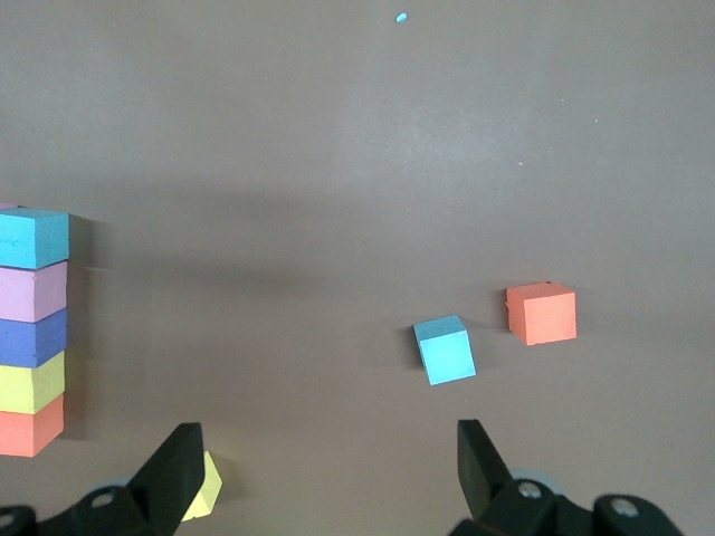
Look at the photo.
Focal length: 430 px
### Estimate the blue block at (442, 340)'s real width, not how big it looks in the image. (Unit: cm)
5.8 centimetres

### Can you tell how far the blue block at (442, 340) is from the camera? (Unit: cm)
52.1 centimetres

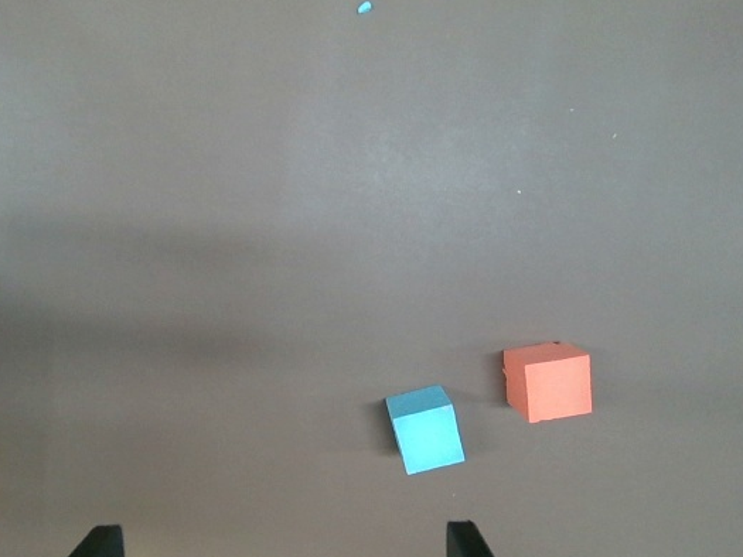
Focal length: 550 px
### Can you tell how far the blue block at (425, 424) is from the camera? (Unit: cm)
52.1 centimetres

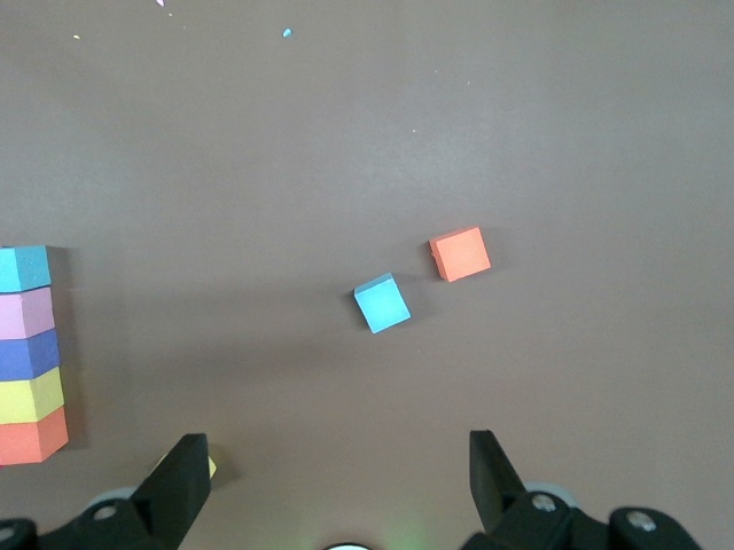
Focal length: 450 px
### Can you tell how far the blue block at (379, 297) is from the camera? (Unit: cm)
61.1 centimetres

